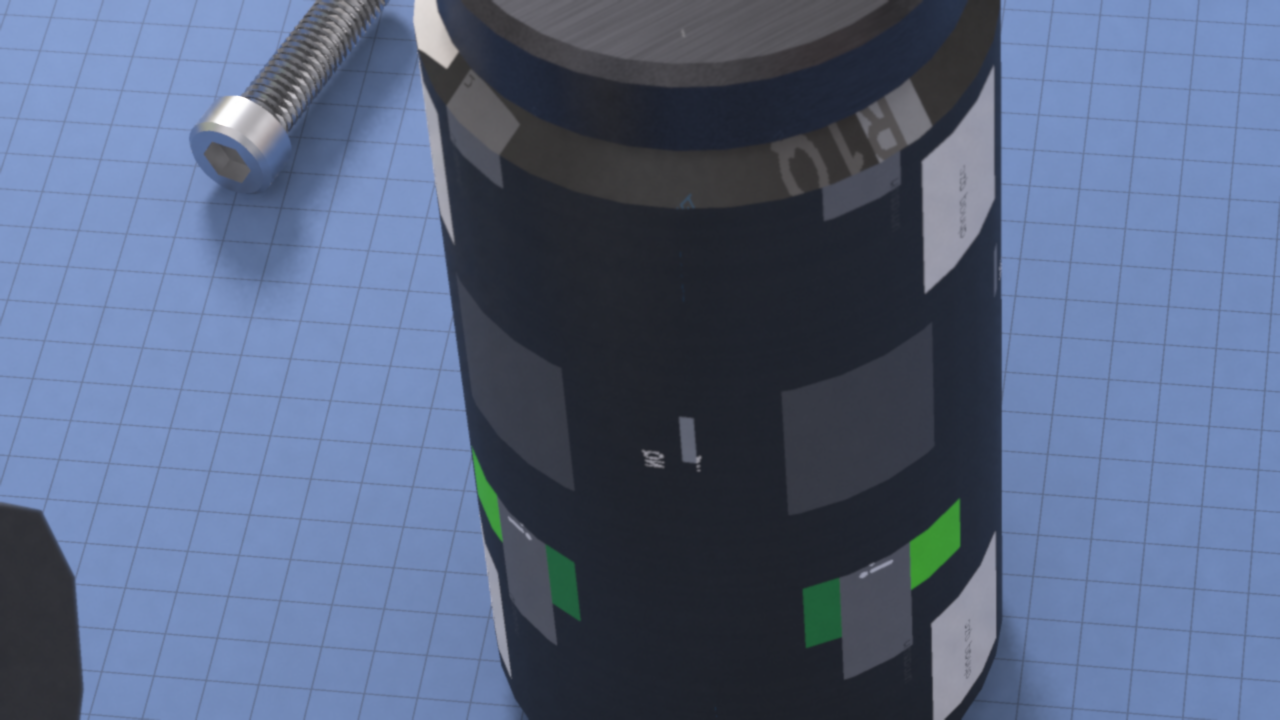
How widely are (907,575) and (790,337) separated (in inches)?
2.35

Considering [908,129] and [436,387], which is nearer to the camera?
[908,129]

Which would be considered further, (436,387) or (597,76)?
(436,387)

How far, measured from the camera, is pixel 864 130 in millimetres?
572

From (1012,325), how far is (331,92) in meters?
0.124

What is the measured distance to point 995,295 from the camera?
24.49 inches

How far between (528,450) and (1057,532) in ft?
0.372

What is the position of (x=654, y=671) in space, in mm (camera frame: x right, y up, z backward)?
(2, -43, -642)

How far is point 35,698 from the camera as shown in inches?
19.33

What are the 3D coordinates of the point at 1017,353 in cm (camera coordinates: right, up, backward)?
(5.9, 0.1, -72.6)

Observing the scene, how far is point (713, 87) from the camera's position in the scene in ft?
1.829

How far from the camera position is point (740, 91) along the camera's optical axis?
0.559 m

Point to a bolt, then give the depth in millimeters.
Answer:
(278,97), 757 millimeters

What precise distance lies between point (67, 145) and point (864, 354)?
214 mm

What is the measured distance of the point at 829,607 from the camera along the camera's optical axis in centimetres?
63.1

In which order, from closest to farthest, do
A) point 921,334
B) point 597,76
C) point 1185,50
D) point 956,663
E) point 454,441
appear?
point 597,76
point 921,334
point 956,663
point 454,441
point 1185,50

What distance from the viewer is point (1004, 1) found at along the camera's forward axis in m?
0.778

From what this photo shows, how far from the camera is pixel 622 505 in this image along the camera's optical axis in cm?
61.6
